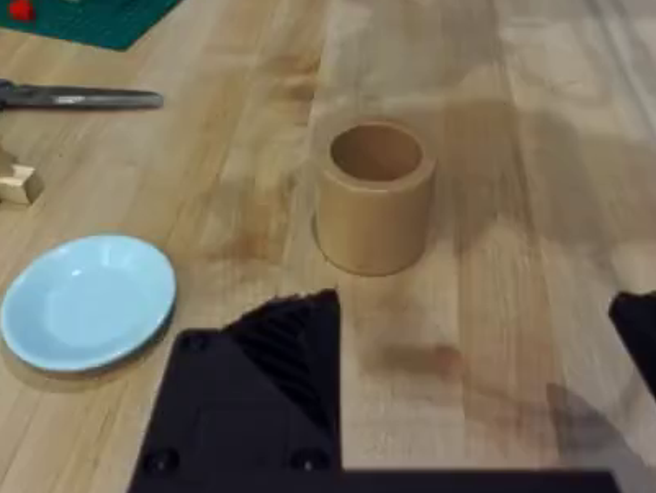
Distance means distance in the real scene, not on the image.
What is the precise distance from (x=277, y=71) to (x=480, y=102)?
0.478 feet

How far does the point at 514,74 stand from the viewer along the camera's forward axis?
431mm

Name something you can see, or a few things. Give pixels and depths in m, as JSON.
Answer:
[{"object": "light-blue round dish", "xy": [90, 302], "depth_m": 0.287}, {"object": "tan cylindrical container", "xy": [377, 195], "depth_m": 0.265}]

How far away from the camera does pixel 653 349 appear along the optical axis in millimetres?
150

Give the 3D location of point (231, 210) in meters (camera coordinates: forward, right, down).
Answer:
(0.337, -0.054, -0.020)

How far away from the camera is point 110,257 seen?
0.301 meters

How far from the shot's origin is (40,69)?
1.431ft

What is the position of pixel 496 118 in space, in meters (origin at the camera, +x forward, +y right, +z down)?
(0.394, 0.112, -0.084)

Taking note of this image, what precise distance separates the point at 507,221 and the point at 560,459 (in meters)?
0.135

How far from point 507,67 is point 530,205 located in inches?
5.79

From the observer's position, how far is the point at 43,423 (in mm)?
249

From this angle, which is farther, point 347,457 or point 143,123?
point 143,123

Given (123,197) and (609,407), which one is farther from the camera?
(123,197)

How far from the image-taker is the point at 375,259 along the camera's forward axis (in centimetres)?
29.4

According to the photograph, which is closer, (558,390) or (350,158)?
(558,390)

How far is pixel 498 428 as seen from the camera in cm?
24.5

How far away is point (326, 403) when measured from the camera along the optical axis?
153 mm

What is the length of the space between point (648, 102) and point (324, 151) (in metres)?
0.260
